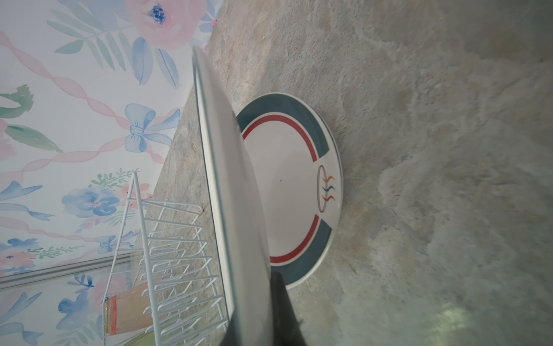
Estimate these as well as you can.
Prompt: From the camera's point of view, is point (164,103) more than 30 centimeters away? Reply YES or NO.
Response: YES

